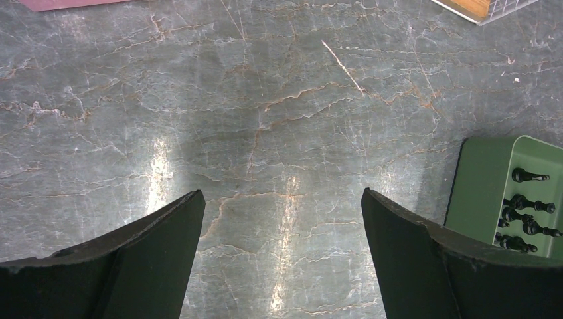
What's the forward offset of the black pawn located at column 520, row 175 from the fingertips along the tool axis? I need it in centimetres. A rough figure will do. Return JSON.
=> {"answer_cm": 12}
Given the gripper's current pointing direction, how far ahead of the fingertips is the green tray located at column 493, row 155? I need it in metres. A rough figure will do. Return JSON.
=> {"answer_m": 0.11}
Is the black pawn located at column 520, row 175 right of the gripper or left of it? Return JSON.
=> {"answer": "right"}
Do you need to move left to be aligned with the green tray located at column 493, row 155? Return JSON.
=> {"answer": false}
